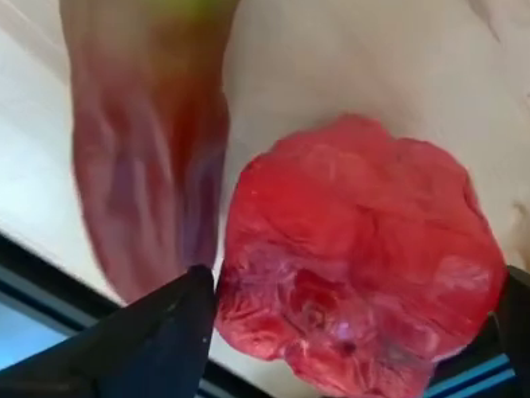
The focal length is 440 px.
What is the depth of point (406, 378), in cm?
10.3
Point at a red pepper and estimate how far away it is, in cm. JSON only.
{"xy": [147, 15], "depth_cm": 10.2}
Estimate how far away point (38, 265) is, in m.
0.169
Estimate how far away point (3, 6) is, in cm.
11.0
